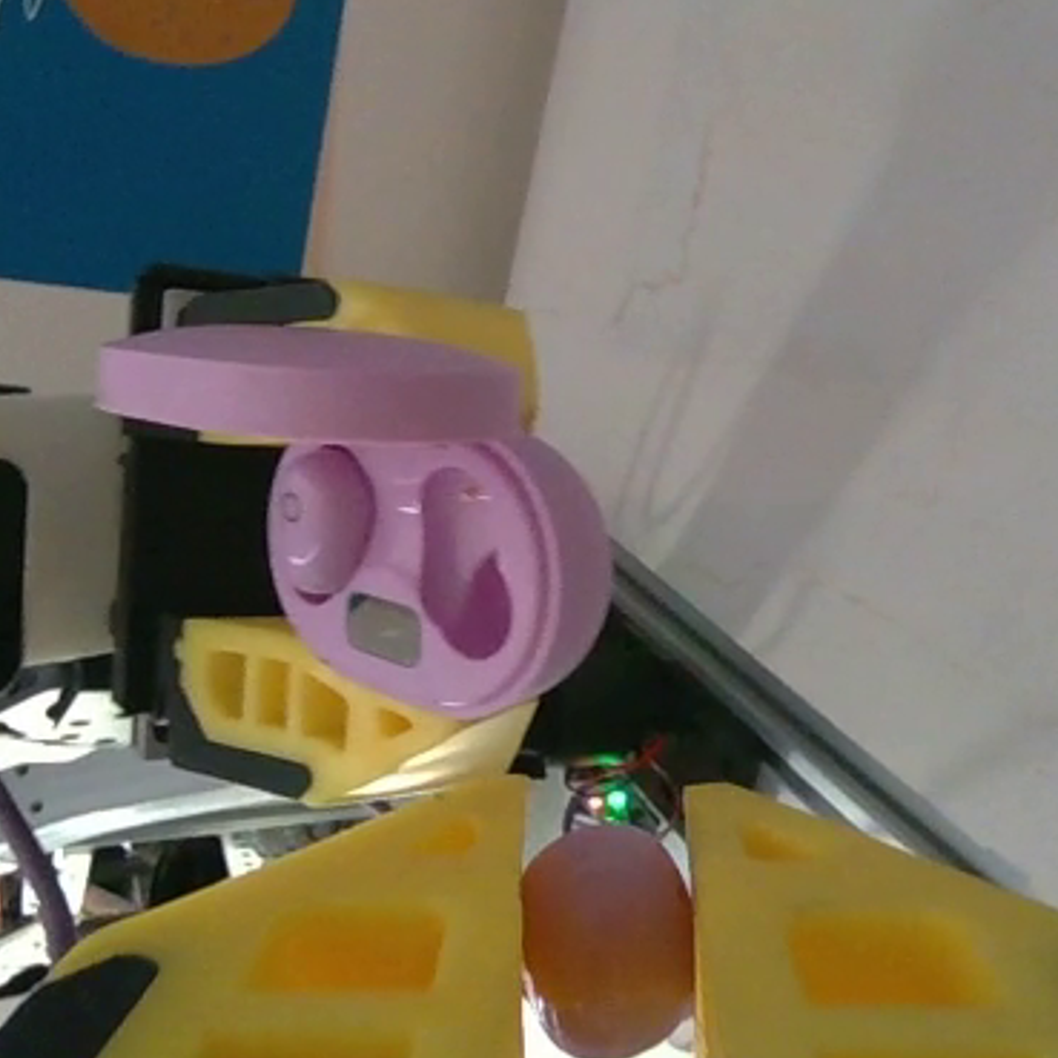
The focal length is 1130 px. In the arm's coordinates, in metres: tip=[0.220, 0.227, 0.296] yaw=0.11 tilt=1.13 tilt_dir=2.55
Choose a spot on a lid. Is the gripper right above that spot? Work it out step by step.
Lid: at (213, 379)
Going straight down, the gripper lands at: (615, 832)
Error right in the picture ≈ -0.042 m
Error up in the picture ≈ 0.043 m
Picture right, in the arm's axes = (cos(yaw), sin(yaw)) = (cos(0.11), sin(0.11)) = (0.994, 0.110)
Picture up, in the arm's axes = (-sin(yaw), cos(yaw)) = (-0.110, 0.994)
Move = error right × picture right + error up × picture up = -0.042 × (0.994, 0.110) + 0.043 × (-0.110, 0.994) = (-0.046, 0.038) m
Goal = tip + move = (0.220, 0.227) + (-0.046, 0.038) = (0.174, 0.265) m
Distance to move = √((-0.046)² + 0.038²) = 0.060 m
Lined up (within 0.02 m)? 0.060 ≥ 0.02, so no
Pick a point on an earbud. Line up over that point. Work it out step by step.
Earbud: at (322, 508)
Going straight down, the gripper lands at: (615, 832)
Error right in the picture ≈ -0.071 m
Error up in the picture ≈ 0.032 m
Picture right, in the arm's axes = (cos(yaw), sin(yaw)) = (cos(0.11), sin(0.11)) = (0.994, 0.110)
Picture up, in the arm's axes = (-sin(yaw), cos(yaw)) = (-0.110, 0.994)
Move = error right × picture right + error up × picture up = -0.071 × (0.994, 0.110) + 0.032 × (-0.110, 0.994) = (-0.074, 0.024) m
Goal = tip + move = (0.220, 0.227) + (-0.074, 0.024) = (0.146, 0.251) m
Distance to move = √((-0.074)² + 0.024²) = 0.078 m
Lined up before the move (within 0.02 m)? 0.078 ≥ 0.02, so no
